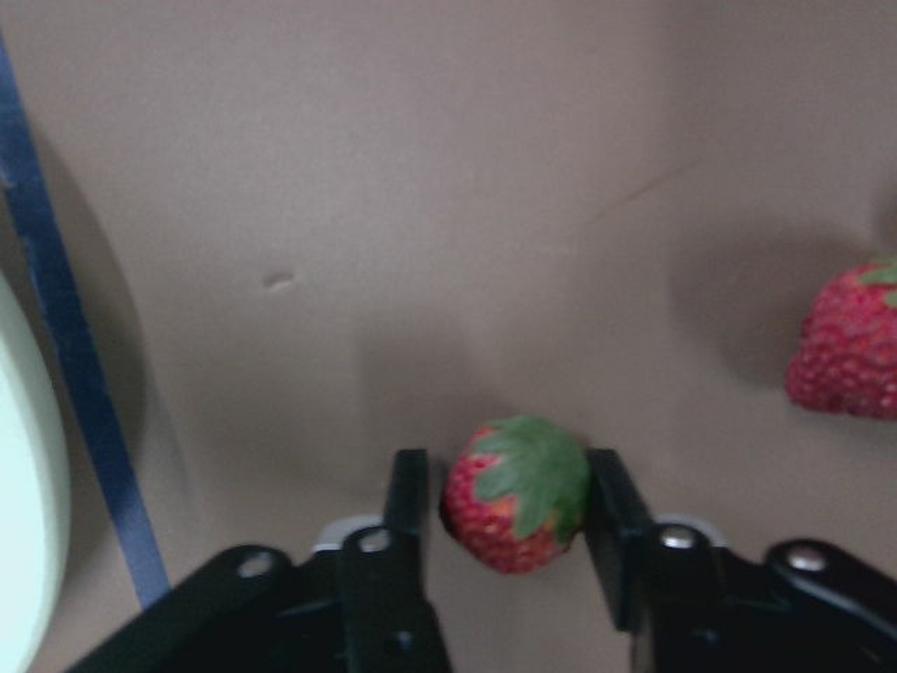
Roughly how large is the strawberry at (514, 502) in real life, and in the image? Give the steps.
Actual size ≈ 3.2 cm
Edge pixels: (479, 558), (560, 429)
Size in pixels = √((560 − 479)² + (558 − 429)²) = 152 px
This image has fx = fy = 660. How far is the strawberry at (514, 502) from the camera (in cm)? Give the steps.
Depth = focal length × actual size ÷ size in pixels = 660 × 3.2 ÷ 152 = 13.9 cm
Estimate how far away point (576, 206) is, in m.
0.134
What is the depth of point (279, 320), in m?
0.145
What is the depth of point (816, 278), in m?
0.137
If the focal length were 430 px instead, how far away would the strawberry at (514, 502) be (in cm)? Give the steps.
Depth = focal length × actual size ÷ size in pixels = 430 × 3.2 ÷ 152 = 9.1 cm
